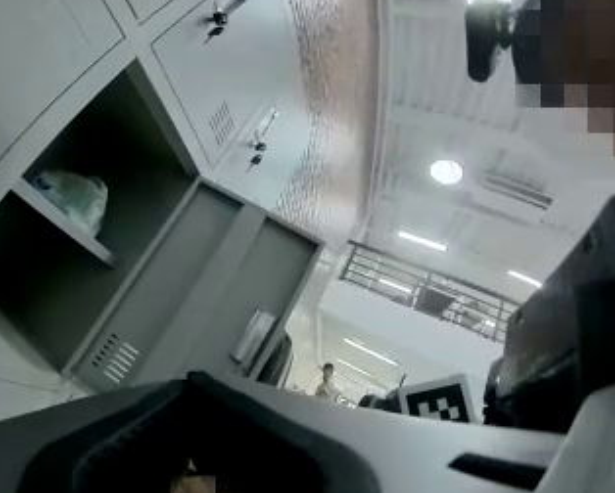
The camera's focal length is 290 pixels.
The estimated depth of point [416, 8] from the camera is 325 centimeters.
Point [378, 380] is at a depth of 546 centimeters.
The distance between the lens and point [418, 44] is 369 centimeters.
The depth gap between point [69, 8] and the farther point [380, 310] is 488 centimeters.
